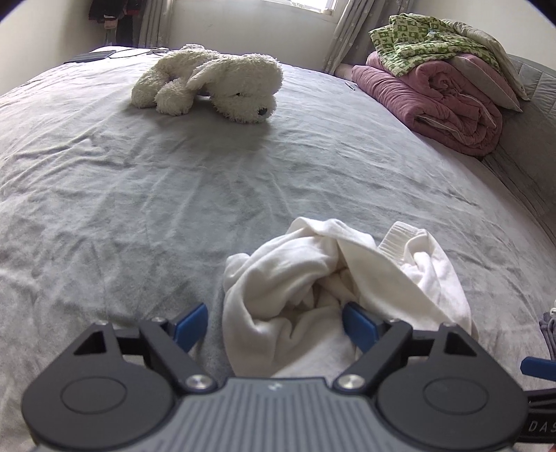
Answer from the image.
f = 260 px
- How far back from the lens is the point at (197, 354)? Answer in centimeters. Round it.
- 12 centimeters
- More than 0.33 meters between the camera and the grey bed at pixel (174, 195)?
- No
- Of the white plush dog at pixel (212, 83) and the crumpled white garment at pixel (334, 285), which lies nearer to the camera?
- The crumpled white garment
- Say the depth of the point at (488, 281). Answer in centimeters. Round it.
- 22 centimeters
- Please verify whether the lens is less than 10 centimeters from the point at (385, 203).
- No
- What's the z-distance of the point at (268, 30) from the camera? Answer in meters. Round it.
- 1.45 meters
